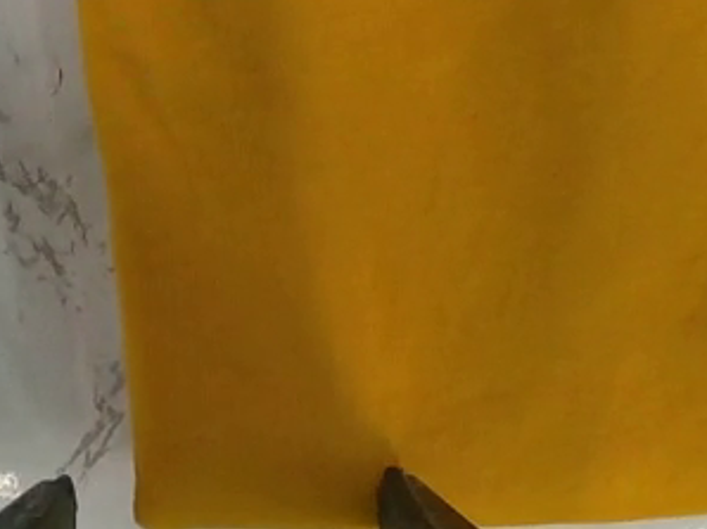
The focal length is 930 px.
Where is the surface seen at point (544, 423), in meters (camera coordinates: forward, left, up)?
(0.162, -0.032, -0.027)

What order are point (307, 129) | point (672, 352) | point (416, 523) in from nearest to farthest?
point (416, 523), point (307, 129), point (672, 352)

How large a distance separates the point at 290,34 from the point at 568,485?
0.09 meters

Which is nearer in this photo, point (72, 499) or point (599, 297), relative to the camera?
point (72, 499)

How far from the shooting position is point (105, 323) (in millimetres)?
149

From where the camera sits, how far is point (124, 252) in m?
0.14

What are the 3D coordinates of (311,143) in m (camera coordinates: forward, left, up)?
(0.141, 0.006, 0.018)

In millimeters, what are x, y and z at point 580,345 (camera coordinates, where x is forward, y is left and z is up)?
(159, -37, -14)

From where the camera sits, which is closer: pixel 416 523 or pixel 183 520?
pixel 416 523

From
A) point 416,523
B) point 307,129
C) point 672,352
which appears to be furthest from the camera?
point 672,352

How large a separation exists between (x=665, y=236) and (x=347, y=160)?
5.4 centimetres

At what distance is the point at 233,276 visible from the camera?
0.474 feet

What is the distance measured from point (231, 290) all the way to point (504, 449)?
5.5 cm

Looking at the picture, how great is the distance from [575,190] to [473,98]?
22 mm

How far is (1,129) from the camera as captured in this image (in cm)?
13.7

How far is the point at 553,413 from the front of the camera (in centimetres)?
16.2

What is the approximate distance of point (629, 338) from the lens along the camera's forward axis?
161mm

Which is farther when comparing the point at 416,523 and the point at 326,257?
the point at 326,257

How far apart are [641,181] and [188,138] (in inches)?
2.79

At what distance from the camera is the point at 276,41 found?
0.14m

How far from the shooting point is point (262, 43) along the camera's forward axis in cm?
13.6

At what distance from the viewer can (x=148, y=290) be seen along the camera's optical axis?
143 mm
